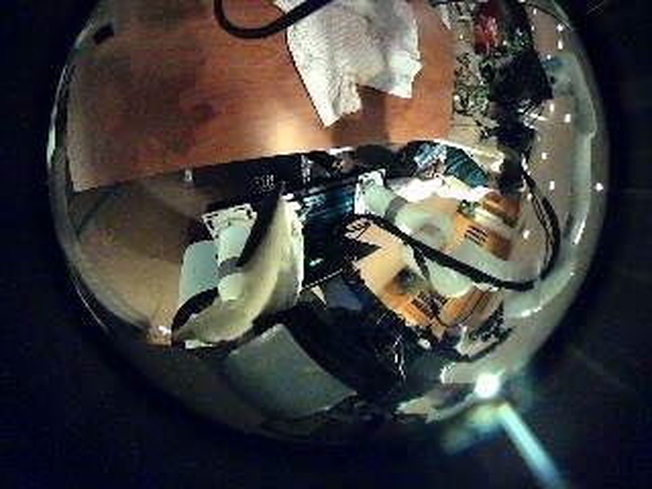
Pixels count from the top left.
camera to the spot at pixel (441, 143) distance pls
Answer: 93.8 centimetres.
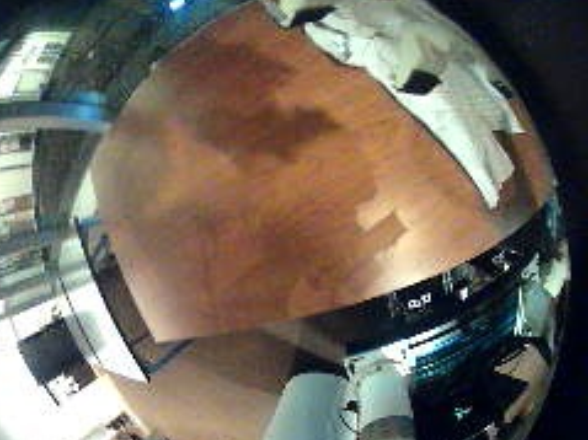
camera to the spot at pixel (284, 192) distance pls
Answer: 26.3 centimetres.
